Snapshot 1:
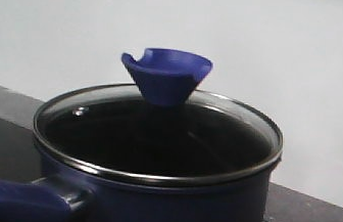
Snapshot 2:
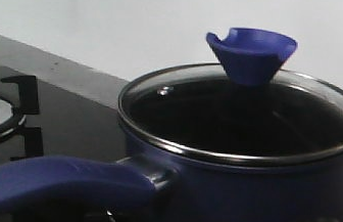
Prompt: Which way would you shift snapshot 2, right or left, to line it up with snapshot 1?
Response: Left.

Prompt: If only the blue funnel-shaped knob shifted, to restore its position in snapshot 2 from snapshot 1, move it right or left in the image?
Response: Right.

